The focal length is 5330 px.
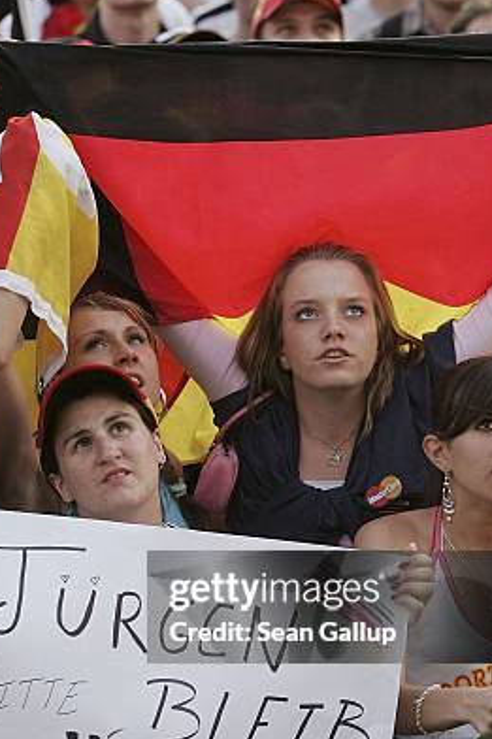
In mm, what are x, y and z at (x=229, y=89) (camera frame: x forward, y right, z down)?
(12608, -40, -661)

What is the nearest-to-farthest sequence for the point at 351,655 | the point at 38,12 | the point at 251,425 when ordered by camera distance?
1. the point at 351,655
2. the point at 251,425
3. the point at 38,12

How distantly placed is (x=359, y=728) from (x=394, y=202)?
2.63 meters

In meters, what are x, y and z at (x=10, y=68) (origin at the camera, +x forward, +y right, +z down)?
(12.36, -0.55, -0.70)

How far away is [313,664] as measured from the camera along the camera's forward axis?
33.7ft

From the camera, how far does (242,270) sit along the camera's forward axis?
12479 millimetres

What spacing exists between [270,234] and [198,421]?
0.47 meters

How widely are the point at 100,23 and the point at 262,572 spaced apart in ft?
34.1

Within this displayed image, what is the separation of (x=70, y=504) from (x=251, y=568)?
116 centimetres

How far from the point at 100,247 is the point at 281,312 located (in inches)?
21.5

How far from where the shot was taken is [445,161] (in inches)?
500

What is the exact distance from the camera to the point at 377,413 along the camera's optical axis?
12.0 m

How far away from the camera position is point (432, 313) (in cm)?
1244

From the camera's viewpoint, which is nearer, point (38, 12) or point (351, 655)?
point (351, 655)

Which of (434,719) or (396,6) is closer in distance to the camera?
(434,719)

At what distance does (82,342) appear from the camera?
1211 cm

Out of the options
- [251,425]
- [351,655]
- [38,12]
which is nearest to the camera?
[351,655]

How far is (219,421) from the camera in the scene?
12296mm

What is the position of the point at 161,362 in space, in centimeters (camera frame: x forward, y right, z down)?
(1274, -20, -2)

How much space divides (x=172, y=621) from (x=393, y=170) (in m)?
2.64

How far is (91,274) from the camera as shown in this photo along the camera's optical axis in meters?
12.4

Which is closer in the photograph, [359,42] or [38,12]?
[359,42]

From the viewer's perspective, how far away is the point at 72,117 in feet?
40.8
